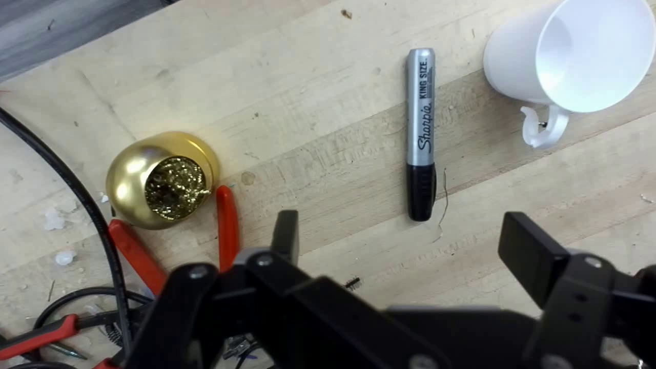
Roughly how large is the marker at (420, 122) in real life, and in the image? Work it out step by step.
True span ≈ 13.9 cm
Opposite edges: (419, 48), (422, 221)
Span in pixels = √((422 − 419)² + (221 − 48)²) = 173 px
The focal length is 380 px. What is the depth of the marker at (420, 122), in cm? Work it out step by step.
Distance = focal length × true span ÷ span in pixels = 380 × 13.9 ÷ 173 = 30.5 cm
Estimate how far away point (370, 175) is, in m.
0.33
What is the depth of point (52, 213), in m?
0.32
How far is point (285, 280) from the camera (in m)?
0.10
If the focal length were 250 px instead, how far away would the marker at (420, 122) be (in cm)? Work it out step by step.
Distance = focal length × true span ÷ span in pixels = 250 × 13.9 ÷ 173 = 20.1 cm
